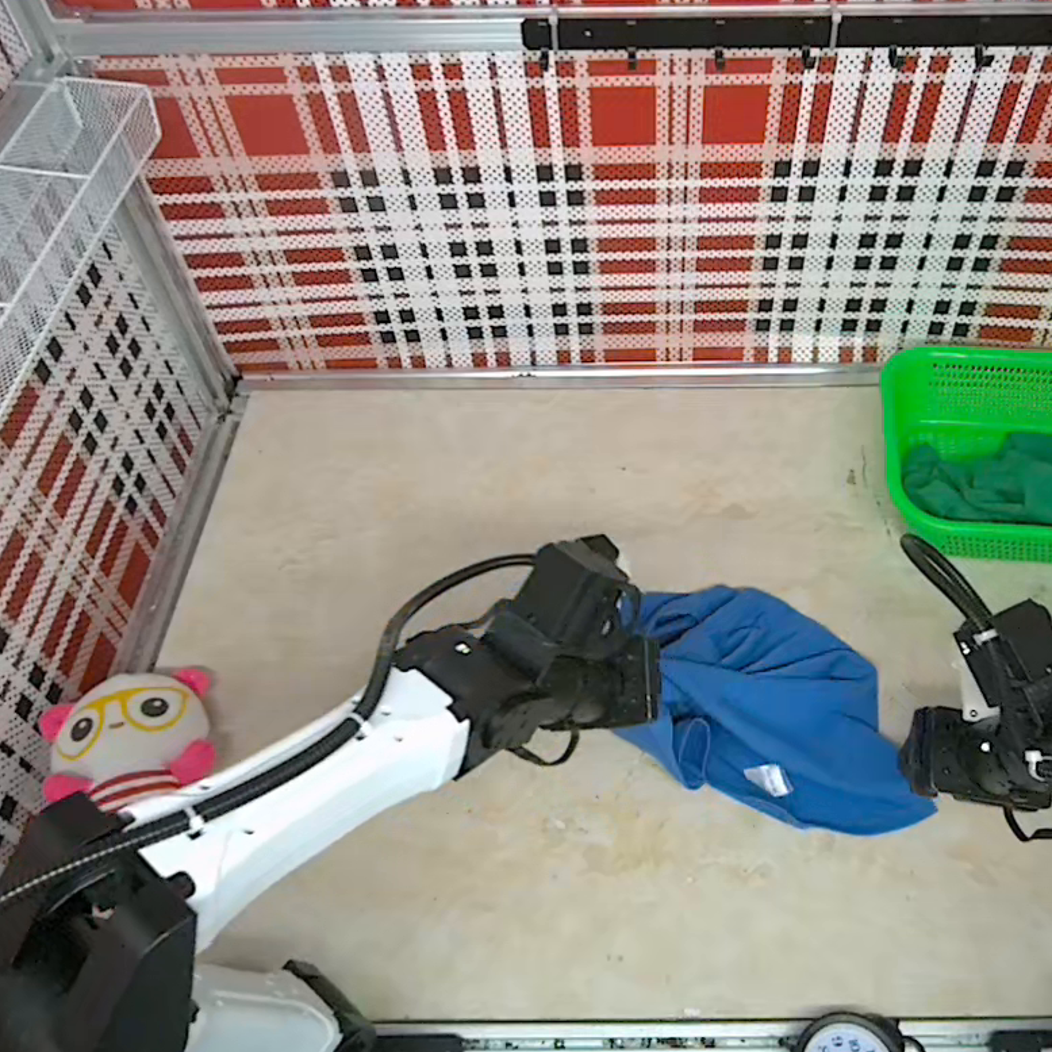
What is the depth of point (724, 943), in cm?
82.1
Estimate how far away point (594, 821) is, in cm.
88.5
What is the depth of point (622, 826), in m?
0.879
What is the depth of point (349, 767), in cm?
51.5
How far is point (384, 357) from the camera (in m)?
1.275
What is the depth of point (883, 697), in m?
0.965
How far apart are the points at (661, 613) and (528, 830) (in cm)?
24.1
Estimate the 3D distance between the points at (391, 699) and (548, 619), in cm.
11.6
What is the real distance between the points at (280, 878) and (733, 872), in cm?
47.0
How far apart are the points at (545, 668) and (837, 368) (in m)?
0.770
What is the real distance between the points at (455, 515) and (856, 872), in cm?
56.4
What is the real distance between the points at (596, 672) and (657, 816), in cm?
24.8
